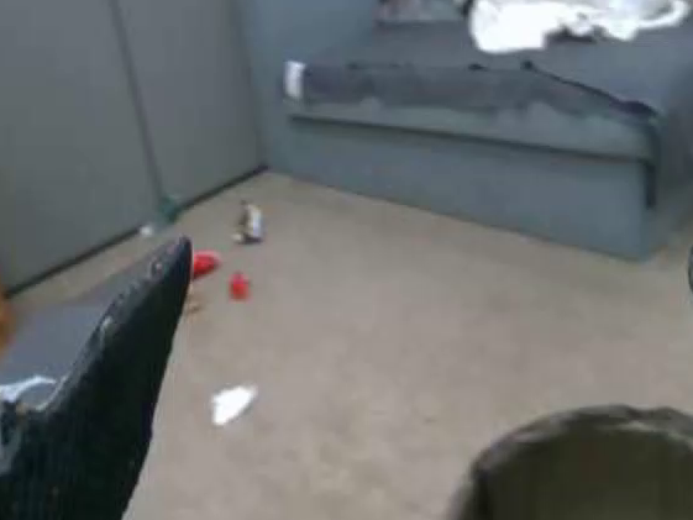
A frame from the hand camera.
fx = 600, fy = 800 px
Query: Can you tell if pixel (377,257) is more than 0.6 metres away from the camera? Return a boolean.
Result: True
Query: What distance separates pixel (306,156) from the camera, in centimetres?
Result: 194.3
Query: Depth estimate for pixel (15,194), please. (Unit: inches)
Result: 68.7
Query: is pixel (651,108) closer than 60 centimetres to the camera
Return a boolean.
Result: False
